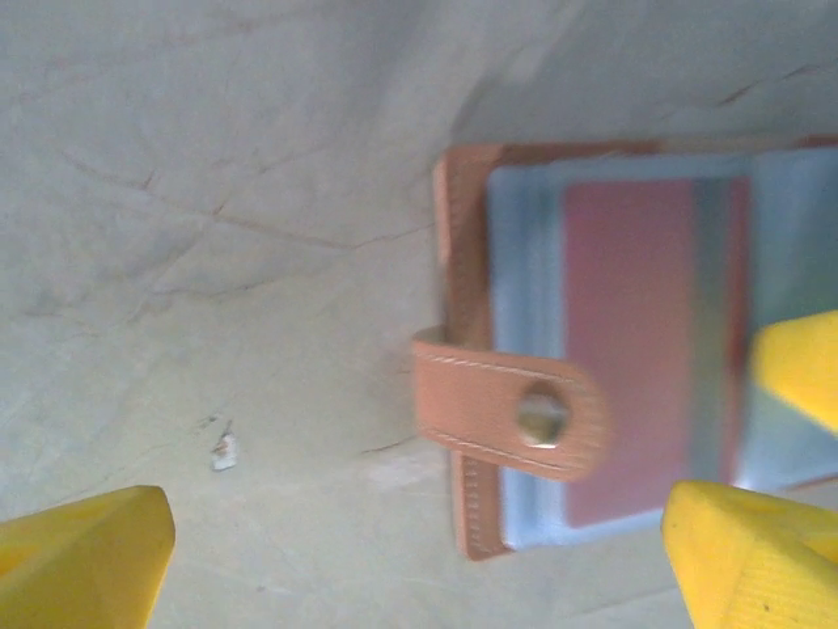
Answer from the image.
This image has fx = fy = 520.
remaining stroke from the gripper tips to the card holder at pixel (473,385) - 1.6 centimeters
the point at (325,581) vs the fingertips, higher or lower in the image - lower
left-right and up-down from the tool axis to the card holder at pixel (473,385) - 1.1 centimeters to the right, 1.6 centimeters up
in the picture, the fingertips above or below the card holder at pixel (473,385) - below
